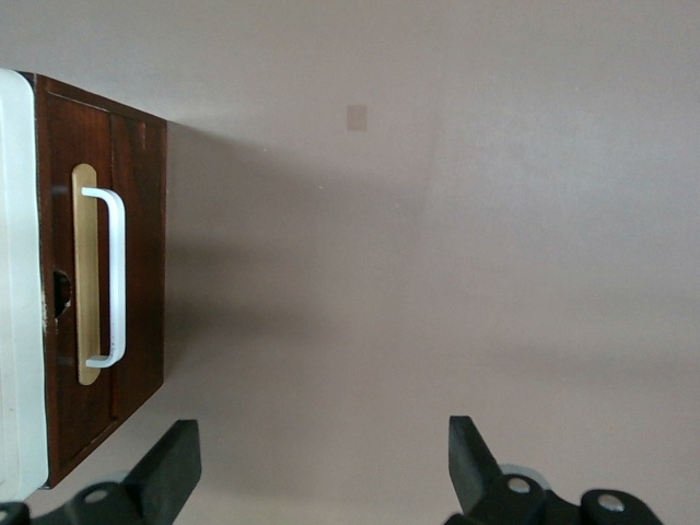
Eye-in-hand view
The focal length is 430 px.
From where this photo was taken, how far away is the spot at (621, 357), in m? I'd estimate 0.530 m.
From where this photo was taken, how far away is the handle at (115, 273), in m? I'd estimate 0.392 m.
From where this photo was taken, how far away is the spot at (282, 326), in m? I'd estimate 0.541 m.
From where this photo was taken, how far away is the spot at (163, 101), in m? I'd estimate 0.499 m.
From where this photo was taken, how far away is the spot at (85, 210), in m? I'd estimate 0.377 m.
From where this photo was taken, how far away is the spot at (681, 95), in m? I'd estimate 0.474 m.
